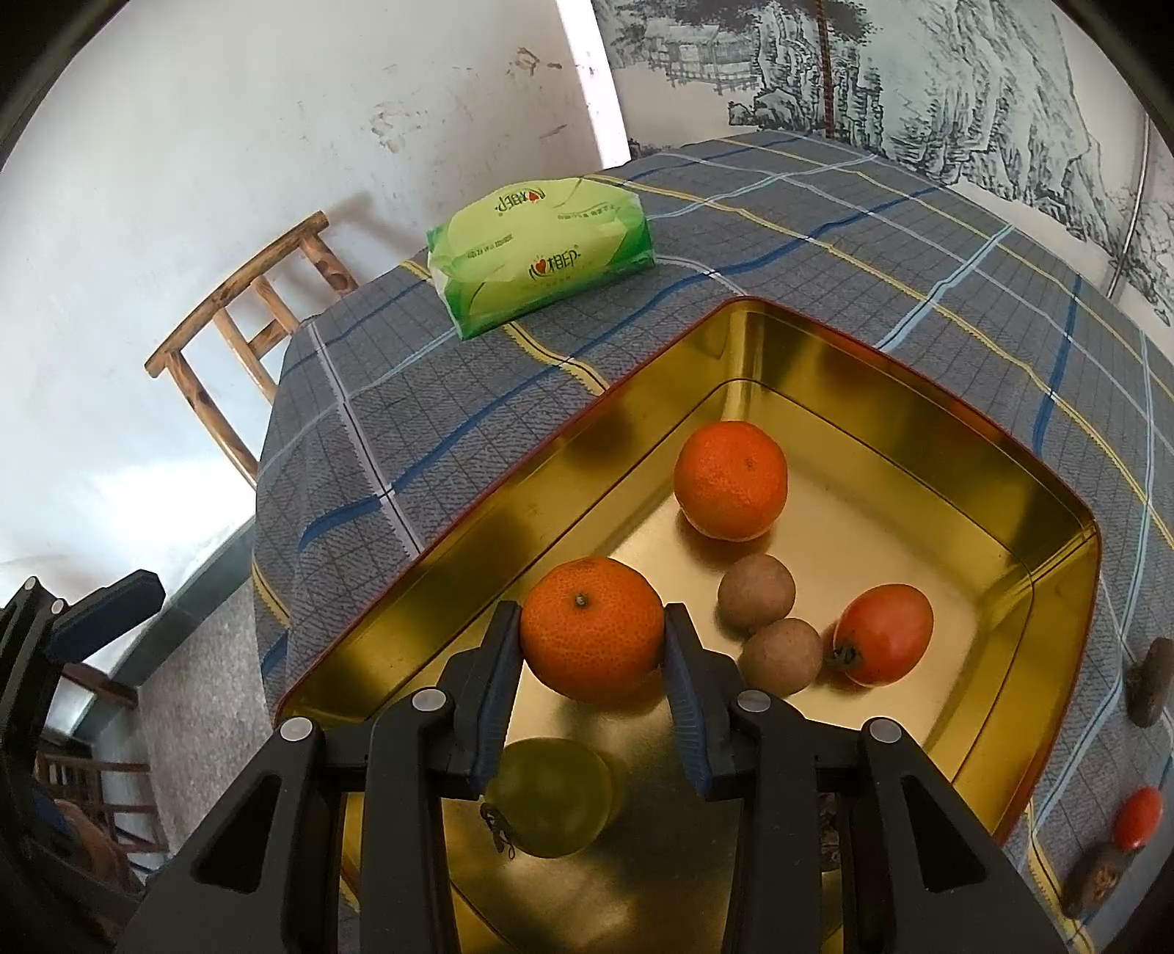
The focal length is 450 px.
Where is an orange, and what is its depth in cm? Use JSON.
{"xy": [593, 617], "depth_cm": 10.4}
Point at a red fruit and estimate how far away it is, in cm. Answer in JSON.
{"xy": [886, 627], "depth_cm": 10.5}
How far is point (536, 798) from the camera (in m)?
0.098
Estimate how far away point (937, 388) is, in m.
0.119
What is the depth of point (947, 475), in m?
0.137
